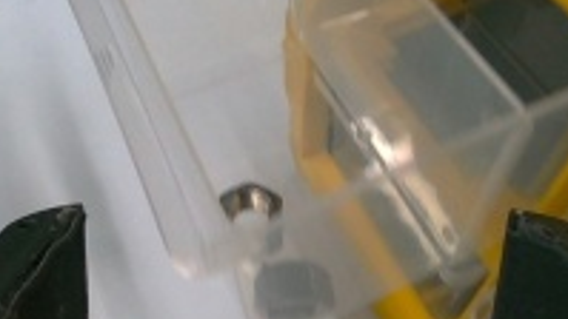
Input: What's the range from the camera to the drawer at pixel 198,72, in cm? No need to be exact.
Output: approximately 25 centimetres
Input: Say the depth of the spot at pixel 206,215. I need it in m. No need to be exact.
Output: approximately 0.12 metres
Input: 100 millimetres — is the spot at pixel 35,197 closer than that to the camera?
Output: no
